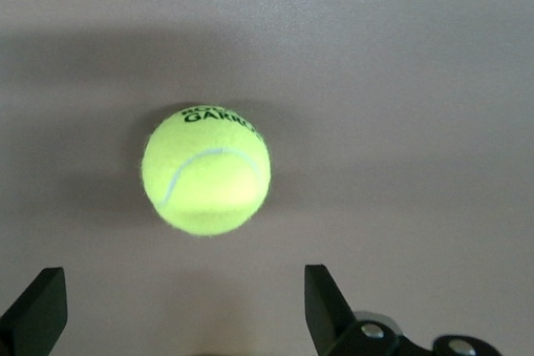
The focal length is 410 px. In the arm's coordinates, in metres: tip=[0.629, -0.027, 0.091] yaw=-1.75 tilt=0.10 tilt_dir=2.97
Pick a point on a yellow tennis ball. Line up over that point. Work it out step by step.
Yellow tennis ball: pixel (206, 163)
Spot straight below the gripper: (189, 228)
Offset right in the picture ≈ 0.008 m
Offset up in the picture ≈ 0.035 m
Picture right, in the arm's axes = (cos(yaw), sin(yaw)) = (cos(-1.75), sin(-1.75)) = (-0.178, -0.984)
Picture up, in the arm's axes = (-sin(yaw), cos(yaw)) = (0.984, -0.178)
Move = offset right × picture right + offset up × picture up = 0.008 × (-0.178, -0.984) + 0.035 × (0.984, -0.178) = (0.033, -0.014) m
New position = tip + move = (0.629, -0.027) + (0.033, -0.014) = (0.662, -0.041) m
Length of the move = √(0.033² + (-0.014)²) = 0.036 m
Lined up to begin with (within 0.02 m)? 0.036 ≥ 0.02, so no
